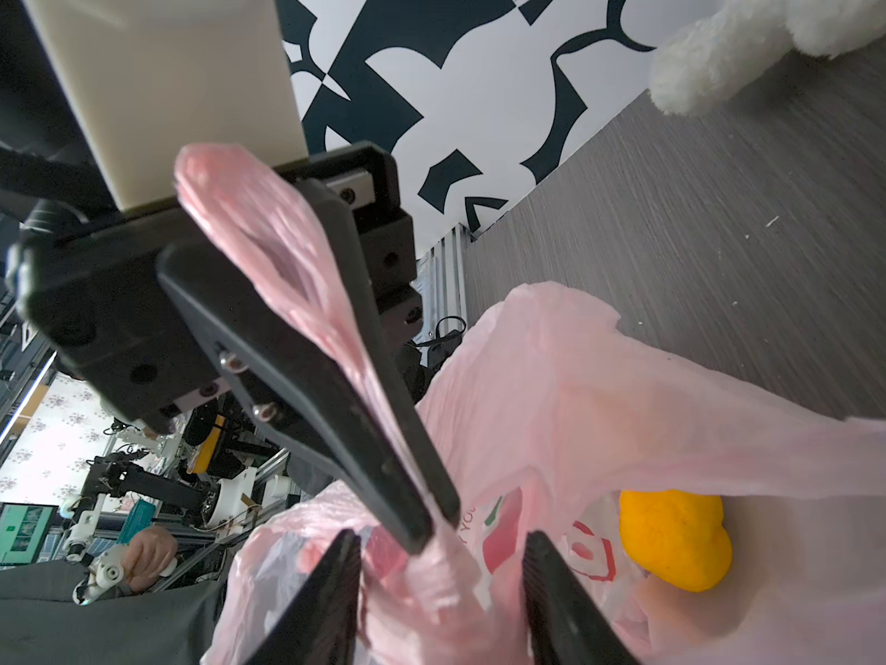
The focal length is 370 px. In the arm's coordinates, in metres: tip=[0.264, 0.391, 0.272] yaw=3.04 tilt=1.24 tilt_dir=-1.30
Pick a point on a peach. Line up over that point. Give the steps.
Peach: pixel (671, 537)
Where the gripper would land: (731, 591)
Gap right in the picture: about -0.009 m
Gap up in the picture: about 0.022 m
Picture right, in the arm's axes = (cos(yaw), sin(yaw)) = (cos(3.04), sin(3.04)) = (-0.995, 0.101)
Picture up, in the arm's axes = (-sin(yaw), cos(yaw)) = (-0.101, -0.995)
Move = gap right * picture right + gap up * picture up = -0.009 * (-0.995, 0.101) + 0.022 * (-0.101, -0.995) = (0.007, -0.023) m
Goal = tip + move = (0.264, 0.391) + (0.007, -0.023) = (0.271, 0.368) m
Distance to move = sqrt(0.007^2 + (-0.023)^2) = 0.024 m
Lined up before moving (within 0.02 m)? 0.024 >= 0.02, so no
